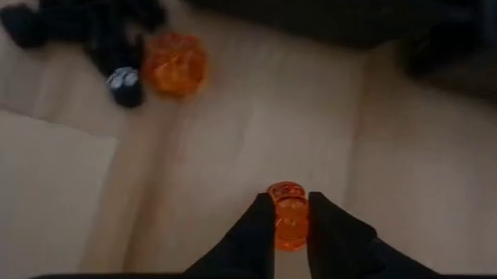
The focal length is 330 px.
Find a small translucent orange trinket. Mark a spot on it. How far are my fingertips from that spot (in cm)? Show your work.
Where the fingertips would meet: pixel (297, 210), depth ≈ 11.0 cm
Small translucent orange trinket: pixel (289, 225), depth ≈ 10.6 cm
Ahead = object depth - fingertip depth = 10.6 - 11.0 = -0.4 cm
Right of the fingertips ≈ -0.3 cm
Down from the fingertips ≈ 0.4 cm
Straight-line distance = sqrt(ahead^2 + right^2 + down^2) = sqrt((-0.4)^2 + (-0.3)^2 + 0.4^2) = 0.6 cm
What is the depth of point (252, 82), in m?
0.14
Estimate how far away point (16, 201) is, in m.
0.11
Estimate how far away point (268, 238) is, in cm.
7.2
